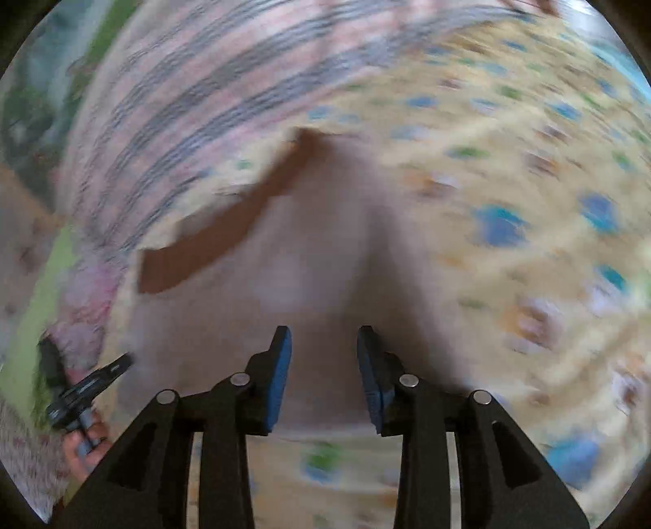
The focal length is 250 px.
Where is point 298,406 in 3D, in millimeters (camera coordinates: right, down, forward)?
(-14, 81, 134)

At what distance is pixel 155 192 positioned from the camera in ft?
1.53

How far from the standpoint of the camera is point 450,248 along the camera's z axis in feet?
0.46

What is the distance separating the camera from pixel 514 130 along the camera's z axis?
0.14 m

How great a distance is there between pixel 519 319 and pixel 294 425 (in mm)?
137

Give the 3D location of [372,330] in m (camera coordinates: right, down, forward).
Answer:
(0.023, 0.029, 0.114)

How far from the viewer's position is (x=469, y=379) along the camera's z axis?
0.10 m

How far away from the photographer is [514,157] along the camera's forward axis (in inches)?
5.18

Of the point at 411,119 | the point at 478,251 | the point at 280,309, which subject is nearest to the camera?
the point at 478,251

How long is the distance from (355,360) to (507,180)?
15.5 centimetres

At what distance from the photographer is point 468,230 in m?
0.14

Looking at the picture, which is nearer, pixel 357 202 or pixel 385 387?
pixel 385 387

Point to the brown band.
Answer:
(228, 228)

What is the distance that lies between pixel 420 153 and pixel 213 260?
241 mm

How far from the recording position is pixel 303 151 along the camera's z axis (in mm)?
254

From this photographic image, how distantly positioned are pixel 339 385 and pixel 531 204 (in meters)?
0.16

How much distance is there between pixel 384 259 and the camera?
0.494 feet

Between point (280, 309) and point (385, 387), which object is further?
point (280, 309)
